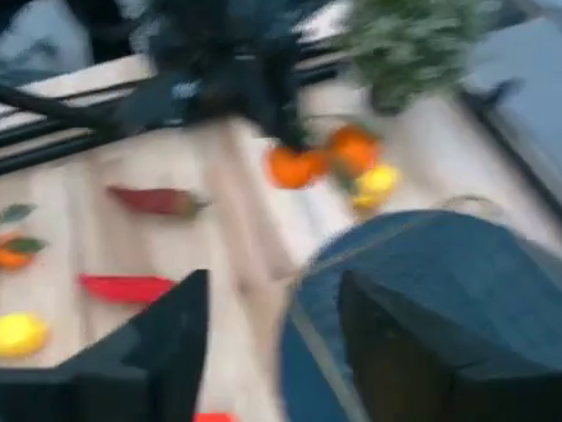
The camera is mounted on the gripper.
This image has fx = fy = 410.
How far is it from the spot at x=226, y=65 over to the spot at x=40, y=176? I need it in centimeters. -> approximately 46.8 cm
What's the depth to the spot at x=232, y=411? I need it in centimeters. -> approximately 43.8 cm
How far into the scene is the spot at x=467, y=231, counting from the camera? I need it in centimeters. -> approximately 54.5 cm
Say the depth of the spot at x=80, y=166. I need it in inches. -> approximately 23.4 in
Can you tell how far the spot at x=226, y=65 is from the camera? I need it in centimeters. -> approximately 25.1 cm
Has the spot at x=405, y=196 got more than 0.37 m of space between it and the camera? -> yes
